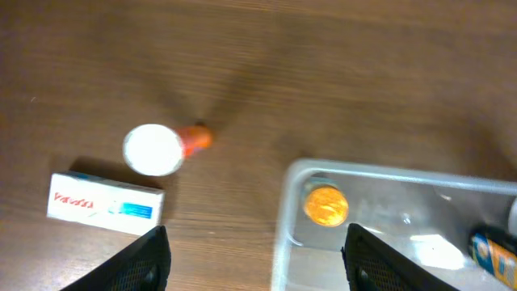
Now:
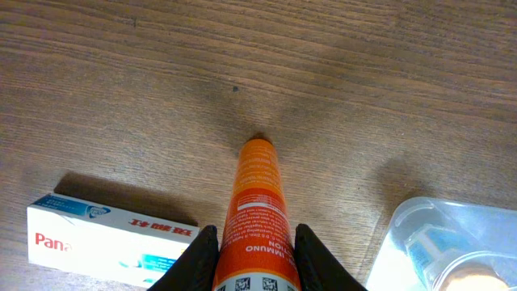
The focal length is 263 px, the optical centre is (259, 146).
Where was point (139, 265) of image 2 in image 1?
[120, 211]
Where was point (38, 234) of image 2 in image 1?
[56, 193]
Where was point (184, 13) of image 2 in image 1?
[153, 58]
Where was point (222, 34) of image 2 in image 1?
[174, 67]
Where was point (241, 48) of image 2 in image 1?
[185, 74]
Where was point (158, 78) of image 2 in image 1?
[138, 93]
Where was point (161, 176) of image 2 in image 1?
hidden
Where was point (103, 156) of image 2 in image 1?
[103, 144]
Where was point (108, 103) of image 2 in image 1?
[108, 110]
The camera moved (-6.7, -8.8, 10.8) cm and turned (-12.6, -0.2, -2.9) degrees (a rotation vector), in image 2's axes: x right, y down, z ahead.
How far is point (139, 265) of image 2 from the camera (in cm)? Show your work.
In image 1: (120, 211)
Lens distortion: small
Without the rotation = (120, 211) rotated by (12.6, 0.2, 2.9) degrees = (123, 145)
Parallax in y = 145 - 265 = -120 px
Pixels from centre = 145 - 146 = -1 px
Depth = (focal length * move down - pixels from centre * move ahead) / parallax = (263 * (-8.8) - (-1) * 10.8) / (-120) = (-2314.4 - (-10.8)) / (-120) = -2303.6 / (-120) = 19.2 cm
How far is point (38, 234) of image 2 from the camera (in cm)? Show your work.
In image 1: (56, 193)
Lens distortion: small
Without the rotation = (56, 193) rotated by (12.6, 0.2, 2.9) degrees = (59, 125)
Parallax in y = 125 - 234 = -109 px
Pixels from centre = 125 - 146 = -21 px
Depth = (focal length * move down - pixels from centre * move ahead) / parallax = (263 * (-8.8) - (-21) * 10.8) / (-109) = (-2314.4 - (-226.8)) / (-109) = -2087.6 / (-109) = 19.2 cm
